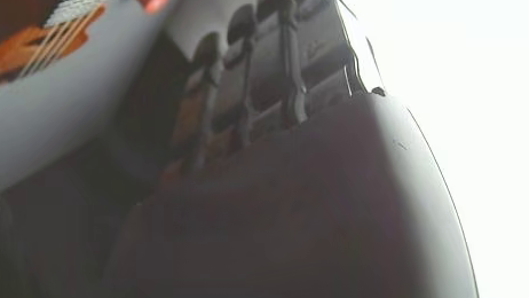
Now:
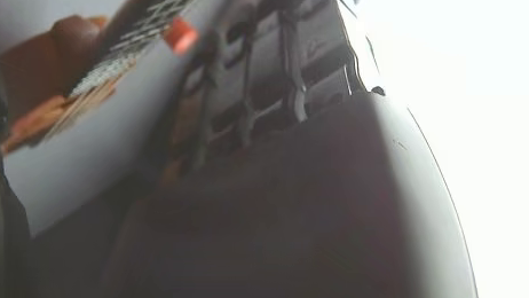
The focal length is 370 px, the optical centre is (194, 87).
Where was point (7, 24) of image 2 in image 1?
out of view
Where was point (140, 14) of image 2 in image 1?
out of view
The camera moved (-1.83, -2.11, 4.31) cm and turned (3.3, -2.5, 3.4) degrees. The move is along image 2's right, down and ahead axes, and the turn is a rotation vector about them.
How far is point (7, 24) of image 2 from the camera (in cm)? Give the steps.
Match in image 1: out of view, so can't triangulate
Depth by eye ≈ 22.8 cm
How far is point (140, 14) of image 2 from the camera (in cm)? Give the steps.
Match in image 1: out of view, so can't triangulate
Depth by eye ≈ 11.9 cm
